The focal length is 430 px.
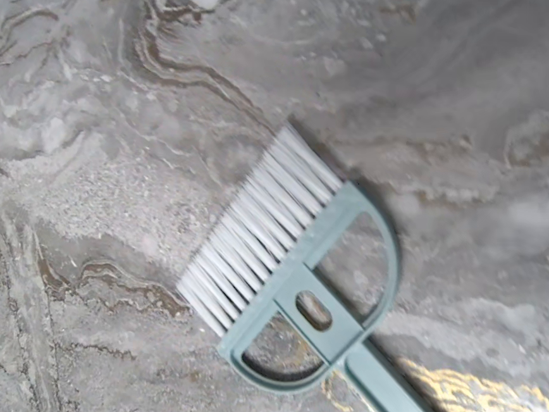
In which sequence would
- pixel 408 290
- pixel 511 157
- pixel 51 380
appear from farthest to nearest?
1. pixel 51 380
2. pixel 408 290
3. pixel 511 157

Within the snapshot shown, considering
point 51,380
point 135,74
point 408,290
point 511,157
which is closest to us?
point 511,157

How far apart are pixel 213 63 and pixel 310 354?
0.141 metres

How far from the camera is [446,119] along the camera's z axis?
168 millimetres

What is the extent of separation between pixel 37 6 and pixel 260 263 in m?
0.197

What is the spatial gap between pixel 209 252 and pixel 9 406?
0.768ft

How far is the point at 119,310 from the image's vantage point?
0.259m

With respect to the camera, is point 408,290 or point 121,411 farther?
point 121,411

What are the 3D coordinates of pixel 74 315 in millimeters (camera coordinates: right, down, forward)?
(-130, 68, 279)

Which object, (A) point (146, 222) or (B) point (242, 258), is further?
(A) point (146, 222)

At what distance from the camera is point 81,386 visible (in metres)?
0.282

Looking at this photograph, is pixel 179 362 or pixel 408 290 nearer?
pixel 408 290

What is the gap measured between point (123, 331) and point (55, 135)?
11.9cm

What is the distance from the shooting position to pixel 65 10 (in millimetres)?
259

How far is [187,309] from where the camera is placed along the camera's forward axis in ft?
0.774

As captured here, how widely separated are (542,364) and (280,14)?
6.88 inches

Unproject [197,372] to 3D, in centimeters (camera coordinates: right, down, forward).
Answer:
(-4.3, 8.9, 23.6)

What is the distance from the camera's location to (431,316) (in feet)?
0.572

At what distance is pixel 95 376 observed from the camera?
275 mm

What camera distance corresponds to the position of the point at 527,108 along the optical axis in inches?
6.09

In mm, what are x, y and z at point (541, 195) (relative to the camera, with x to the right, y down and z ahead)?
(98, -3, 153)

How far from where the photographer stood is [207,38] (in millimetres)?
217

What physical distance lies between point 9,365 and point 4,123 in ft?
0.542
